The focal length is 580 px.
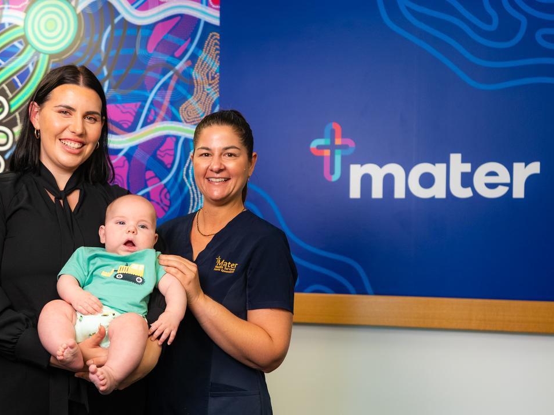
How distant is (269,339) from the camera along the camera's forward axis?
1653 millimetres

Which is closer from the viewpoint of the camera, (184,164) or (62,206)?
(62,206)

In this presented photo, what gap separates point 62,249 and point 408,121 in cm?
170

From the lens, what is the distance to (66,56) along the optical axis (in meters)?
2.89

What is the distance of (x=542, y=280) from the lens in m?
2.60

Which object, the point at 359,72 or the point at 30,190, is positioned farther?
the point at 359,72

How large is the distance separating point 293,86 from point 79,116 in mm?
1331

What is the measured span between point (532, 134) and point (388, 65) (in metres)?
0.70

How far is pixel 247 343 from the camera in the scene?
161 centimetres

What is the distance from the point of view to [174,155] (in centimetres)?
283

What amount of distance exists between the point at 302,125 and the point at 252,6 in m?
0.63

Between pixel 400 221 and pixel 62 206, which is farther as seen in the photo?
pixel 400 221

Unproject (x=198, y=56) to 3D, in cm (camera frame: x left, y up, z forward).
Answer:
(39, 74, 282)

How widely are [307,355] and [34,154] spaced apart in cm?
163

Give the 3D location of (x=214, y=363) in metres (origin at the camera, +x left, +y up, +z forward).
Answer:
(0.18, -0.46, 1.70)

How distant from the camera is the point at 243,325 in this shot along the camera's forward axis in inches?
63.6

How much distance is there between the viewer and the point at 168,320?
1498mm

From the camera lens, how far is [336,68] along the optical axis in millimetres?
2741

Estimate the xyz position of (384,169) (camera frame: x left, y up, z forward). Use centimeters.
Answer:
(-49, 17, 269)

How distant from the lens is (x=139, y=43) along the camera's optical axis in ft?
9.33

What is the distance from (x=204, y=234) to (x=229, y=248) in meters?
0.12
